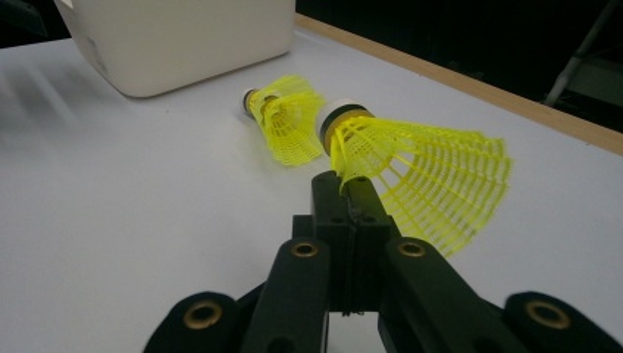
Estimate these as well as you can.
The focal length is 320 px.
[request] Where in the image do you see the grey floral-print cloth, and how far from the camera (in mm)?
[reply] Not visible
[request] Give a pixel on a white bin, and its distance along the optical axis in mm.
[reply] (x=182, y=37), 331 mm
